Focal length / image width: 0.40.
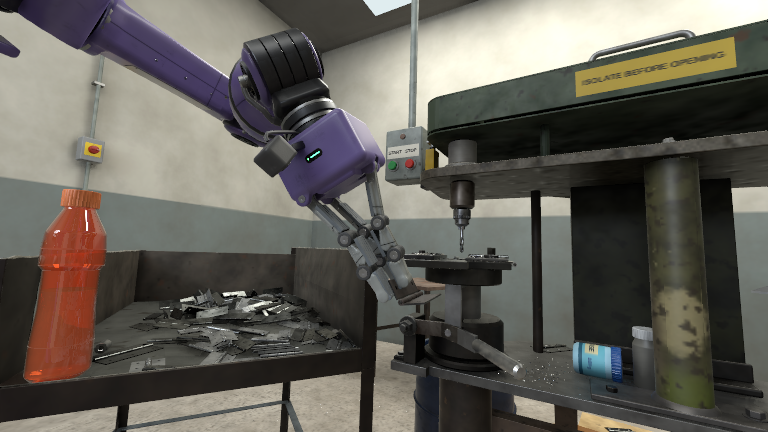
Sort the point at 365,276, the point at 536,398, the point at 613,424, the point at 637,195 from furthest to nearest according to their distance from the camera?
the point at 613,424 > the point at 637,195 > the point at 536,398 > the point at 365,276

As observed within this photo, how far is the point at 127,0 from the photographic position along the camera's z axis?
201.9 centimetres

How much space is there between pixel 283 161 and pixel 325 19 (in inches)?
134.95

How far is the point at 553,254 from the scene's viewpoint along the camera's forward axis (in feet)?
7.646

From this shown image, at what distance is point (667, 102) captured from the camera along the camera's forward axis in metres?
0.457

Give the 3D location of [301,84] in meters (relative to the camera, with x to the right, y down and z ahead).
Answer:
(-0.084, -0.135, 0.332)

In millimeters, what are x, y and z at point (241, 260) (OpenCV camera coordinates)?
(-556, 174, 1265)

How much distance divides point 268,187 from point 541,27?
2623mm

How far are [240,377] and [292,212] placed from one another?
9.141ft

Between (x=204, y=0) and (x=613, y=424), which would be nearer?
(x=613, y=424)

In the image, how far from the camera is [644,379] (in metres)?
0.481

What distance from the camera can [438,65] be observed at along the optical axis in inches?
115.66

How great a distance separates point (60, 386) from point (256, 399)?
152.5 centimetres

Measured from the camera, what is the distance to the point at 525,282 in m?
2.399

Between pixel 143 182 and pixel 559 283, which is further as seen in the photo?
pixel 559 283

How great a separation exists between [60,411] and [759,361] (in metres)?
2.898

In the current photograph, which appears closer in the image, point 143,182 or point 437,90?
point 143,182

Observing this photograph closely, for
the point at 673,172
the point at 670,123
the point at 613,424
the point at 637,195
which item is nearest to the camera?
the point at 673,172

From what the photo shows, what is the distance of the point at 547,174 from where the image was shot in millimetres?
547

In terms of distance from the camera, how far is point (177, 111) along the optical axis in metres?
2.267

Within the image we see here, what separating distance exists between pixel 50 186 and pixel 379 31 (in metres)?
2.869

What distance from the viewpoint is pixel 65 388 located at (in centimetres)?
43.1

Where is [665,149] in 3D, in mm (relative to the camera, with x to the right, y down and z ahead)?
(371, -88, 428)
